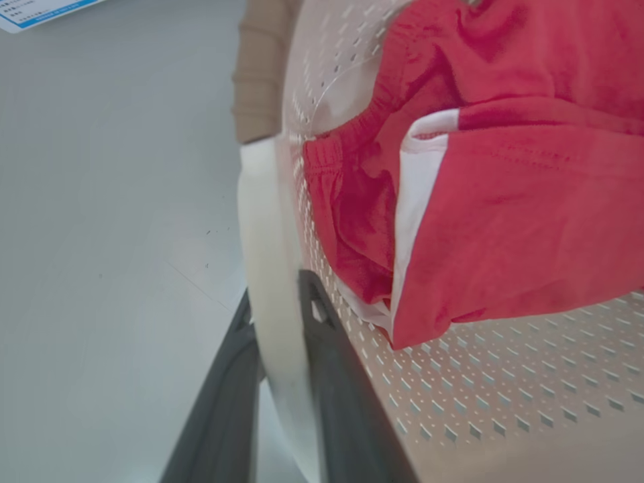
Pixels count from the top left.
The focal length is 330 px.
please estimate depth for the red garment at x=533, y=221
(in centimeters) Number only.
15.0
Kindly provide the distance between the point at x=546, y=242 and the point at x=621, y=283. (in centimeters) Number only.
4.4
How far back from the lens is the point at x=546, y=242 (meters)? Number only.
0.152
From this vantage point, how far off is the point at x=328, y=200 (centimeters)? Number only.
16.3
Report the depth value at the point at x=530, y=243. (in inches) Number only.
6.0
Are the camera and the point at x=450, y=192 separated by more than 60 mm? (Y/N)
Y
